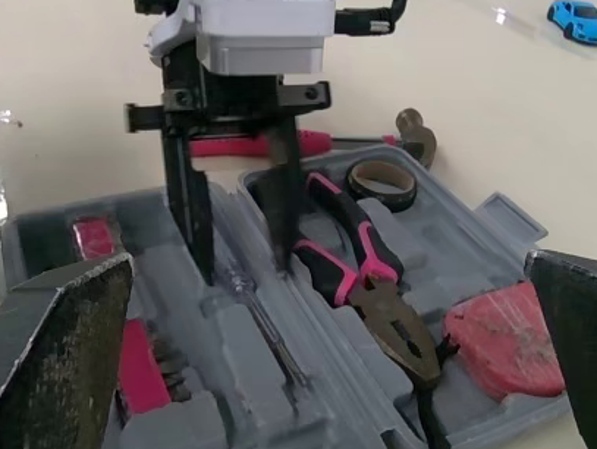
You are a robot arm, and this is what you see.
1. How far is the tape roll at (379,182) from me, looking through this camera?
0.360 m, roughly.
2. How far is point (275,407) from me, looking through this camera?
0.226 m, roughly.
3. How far is point (480,178) from me, looking through this camera?
0.391 m, roughly.
4. How far is point (437,285) from me, looking through this camera?
0.293 m, roughly.
5. How far is point (433,175) from me, looking through this camera?
0.389 m, roughly.
6. How far is point (437,242) from me, looking through this camera?
0.322 m, roughly.
7. How far does point (16,395) lie from the point of view of this shot?
It's roughly 0.059 m from the lens.
8. Would point (273,421) be more than 0.3 m from the camera in this shot?
No.
